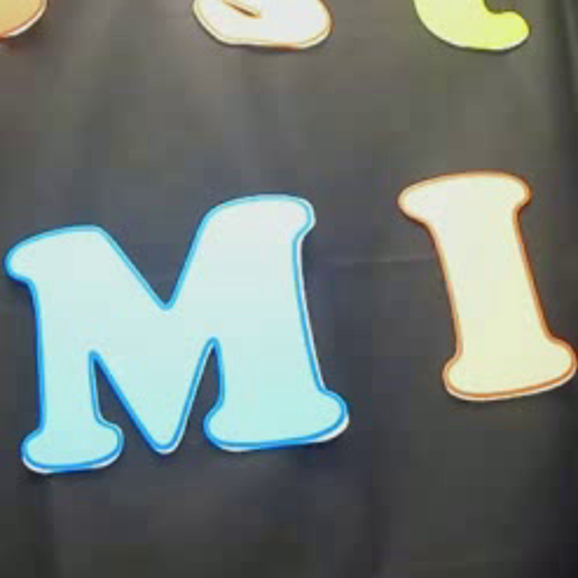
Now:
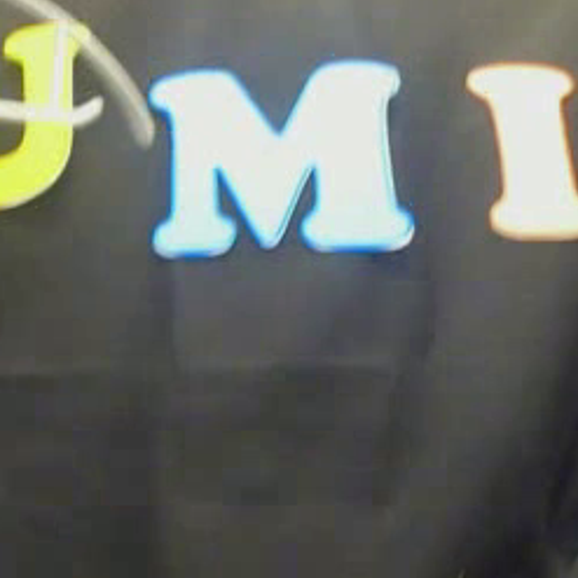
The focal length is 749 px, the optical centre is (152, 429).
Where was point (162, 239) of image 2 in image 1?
[34, 451]
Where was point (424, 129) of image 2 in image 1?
[350, 276]
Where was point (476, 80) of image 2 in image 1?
[409, 201]
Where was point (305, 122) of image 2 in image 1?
[199, 285]
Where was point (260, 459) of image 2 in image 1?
out of view
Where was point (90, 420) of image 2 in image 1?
out of view
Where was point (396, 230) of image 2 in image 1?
[324, 415]
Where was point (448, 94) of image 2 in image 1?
[377, 224]
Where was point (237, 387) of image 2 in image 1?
out of view
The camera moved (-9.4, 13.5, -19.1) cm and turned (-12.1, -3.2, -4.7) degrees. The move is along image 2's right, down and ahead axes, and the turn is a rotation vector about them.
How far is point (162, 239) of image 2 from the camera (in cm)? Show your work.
Same point in image 1: (34, 451)
Lens distortion: too large to triangulate
Estimated depth ≈ 97.0 cm
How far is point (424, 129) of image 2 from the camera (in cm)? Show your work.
Same point in image 1: (350, 276)
Lens distortion: too large to triangulate
Estimated depth ≈ 92.2 cm
